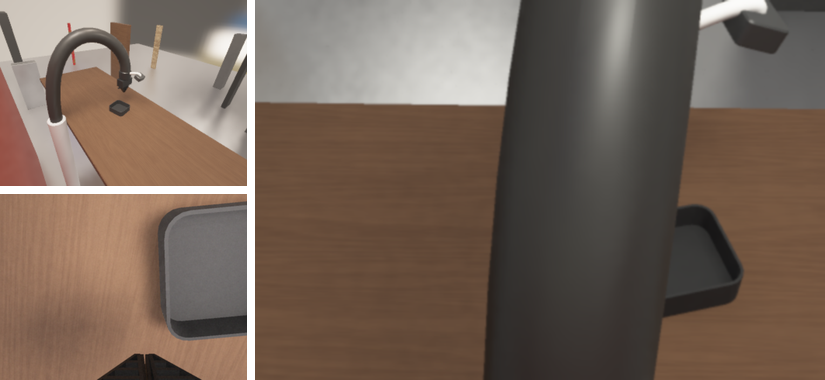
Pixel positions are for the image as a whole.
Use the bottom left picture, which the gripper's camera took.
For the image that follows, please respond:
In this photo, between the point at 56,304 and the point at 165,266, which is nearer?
the point at 165,266

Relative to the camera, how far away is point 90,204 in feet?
0.624

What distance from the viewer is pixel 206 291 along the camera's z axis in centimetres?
21.5

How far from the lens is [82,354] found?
0.787ft

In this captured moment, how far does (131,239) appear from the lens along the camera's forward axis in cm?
20.0

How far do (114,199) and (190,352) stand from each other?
15.9cm

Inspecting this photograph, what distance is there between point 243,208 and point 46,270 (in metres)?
0.157

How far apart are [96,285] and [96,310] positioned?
0.079 ft

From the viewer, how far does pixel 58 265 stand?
207 millimetres

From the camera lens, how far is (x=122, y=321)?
0.746ft

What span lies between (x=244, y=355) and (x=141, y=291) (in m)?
0.125

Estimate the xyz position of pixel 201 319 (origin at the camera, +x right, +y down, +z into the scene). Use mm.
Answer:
(72, 29, 224)

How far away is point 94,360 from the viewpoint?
9.54 inches

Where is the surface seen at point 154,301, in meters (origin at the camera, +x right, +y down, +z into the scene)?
(0.028, 0.013, 0.221)

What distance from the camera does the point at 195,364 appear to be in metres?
0.246
